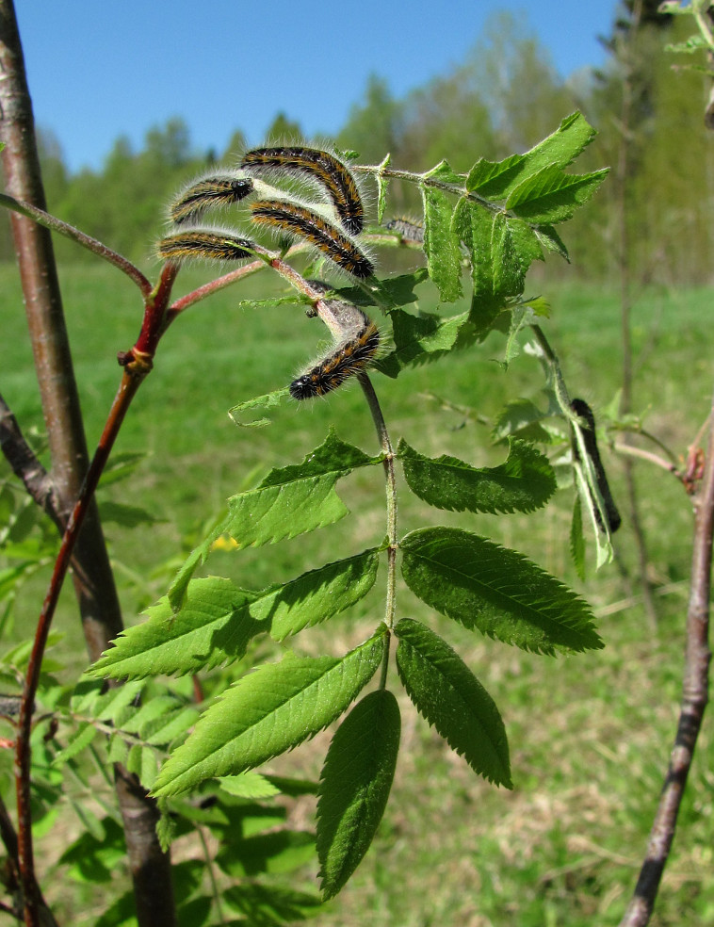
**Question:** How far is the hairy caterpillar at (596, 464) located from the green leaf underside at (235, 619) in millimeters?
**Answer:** 100 mm

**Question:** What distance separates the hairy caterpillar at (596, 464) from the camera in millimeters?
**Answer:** 277 mm

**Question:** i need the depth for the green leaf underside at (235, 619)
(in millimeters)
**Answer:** 227 mm

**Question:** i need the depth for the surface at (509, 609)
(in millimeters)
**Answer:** 233 mm

